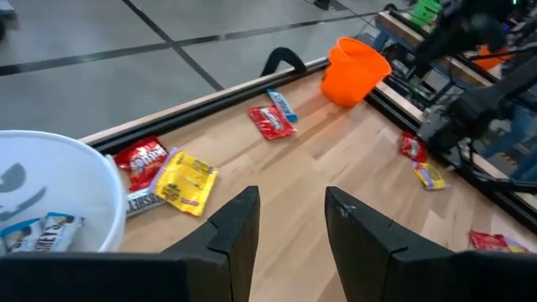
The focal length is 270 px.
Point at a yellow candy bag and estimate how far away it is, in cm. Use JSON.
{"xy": [183, 181], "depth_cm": 36.3}
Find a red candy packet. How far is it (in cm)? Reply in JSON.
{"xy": [140, 159], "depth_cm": 35.7}
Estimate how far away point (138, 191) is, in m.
0.330
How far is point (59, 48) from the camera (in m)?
1.627
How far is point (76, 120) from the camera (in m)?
1.360
